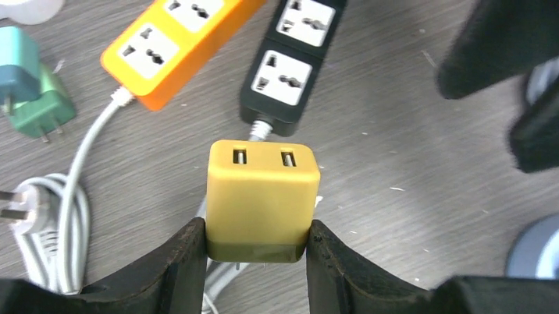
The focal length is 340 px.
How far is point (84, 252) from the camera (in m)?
0.252
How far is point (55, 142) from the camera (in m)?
0.272
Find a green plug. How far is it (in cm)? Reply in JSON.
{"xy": [37, 117], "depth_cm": 25.0}
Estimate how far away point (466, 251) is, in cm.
25.6
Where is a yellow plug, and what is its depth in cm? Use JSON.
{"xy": [263, 174], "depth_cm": 11.5}
